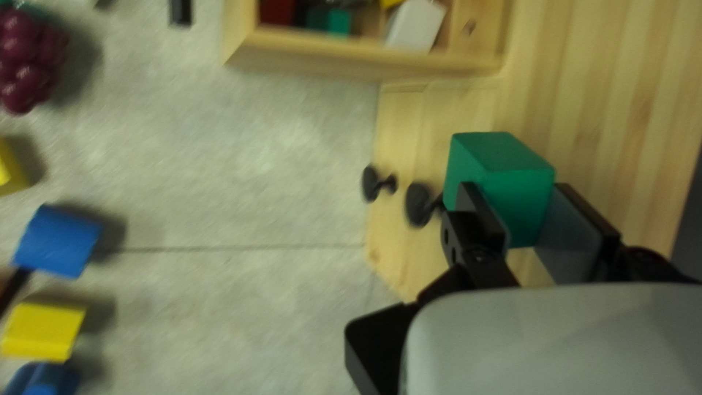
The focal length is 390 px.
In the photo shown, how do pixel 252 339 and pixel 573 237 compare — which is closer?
pixel 573 237

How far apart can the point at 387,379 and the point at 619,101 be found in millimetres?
246

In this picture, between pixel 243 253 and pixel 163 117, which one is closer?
pixel 163 117

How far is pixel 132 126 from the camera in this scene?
0.292 metres

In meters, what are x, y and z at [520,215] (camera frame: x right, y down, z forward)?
(0.067, 0.006, 0.152)

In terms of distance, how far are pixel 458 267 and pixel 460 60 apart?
0.133 meters

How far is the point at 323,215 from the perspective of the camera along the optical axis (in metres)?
0.367

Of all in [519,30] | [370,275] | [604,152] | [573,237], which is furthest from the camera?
[370,275]

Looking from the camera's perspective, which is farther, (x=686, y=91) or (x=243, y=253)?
(x=243, y=253)

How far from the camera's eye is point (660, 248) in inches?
11.60

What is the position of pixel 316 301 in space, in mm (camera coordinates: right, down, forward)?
(-34, 102, 386)

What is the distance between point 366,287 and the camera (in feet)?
1.327

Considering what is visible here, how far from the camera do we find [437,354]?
0.069 meters

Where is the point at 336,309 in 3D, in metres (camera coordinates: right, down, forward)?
(-0.014, 0.112, 0.397)

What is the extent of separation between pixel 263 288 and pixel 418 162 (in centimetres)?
18.5

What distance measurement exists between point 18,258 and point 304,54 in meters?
0.234

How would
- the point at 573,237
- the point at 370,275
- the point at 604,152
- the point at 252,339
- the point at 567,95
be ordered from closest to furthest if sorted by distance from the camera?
the point at 573,237
the point at 567,95
the point at 604,152
the point at 252,339
the point at 370,275

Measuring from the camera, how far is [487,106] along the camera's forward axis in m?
0.224

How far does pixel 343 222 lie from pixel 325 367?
159mm

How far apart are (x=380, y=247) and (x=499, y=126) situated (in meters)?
0.173

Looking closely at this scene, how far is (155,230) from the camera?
1.032 ft

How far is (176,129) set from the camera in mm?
303

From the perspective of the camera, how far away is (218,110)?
12.26 inches
